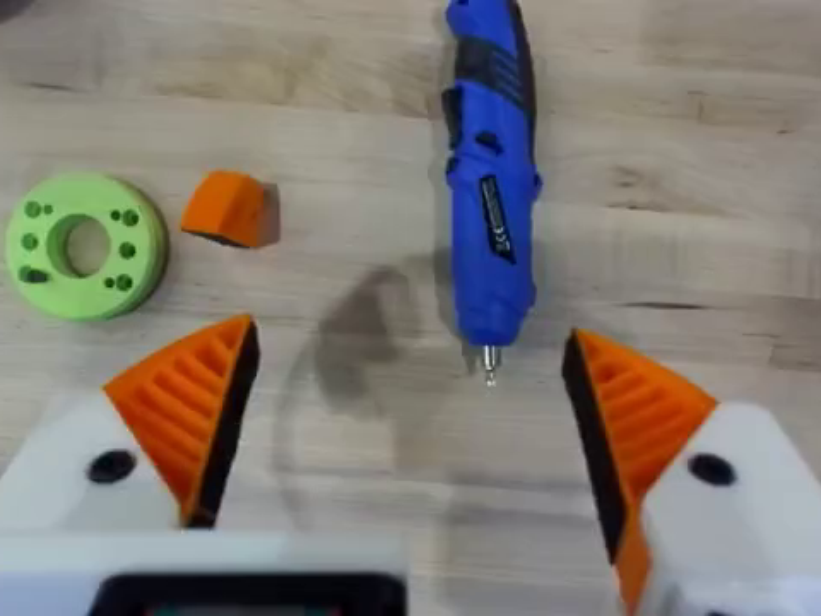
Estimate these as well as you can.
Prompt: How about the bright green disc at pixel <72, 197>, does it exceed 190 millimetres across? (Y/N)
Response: N

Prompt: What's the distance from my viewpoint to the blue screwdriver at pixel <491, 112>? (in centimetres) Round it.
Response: I'd estimate 35 centimetres.

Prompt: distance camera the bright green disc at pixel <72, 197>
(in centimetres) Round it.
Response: Close to 37 centimetres.

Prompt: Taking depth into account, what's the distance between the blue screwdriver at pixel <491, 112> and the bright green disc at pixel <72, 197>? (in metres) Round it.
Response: Roughly 0.25 metres.

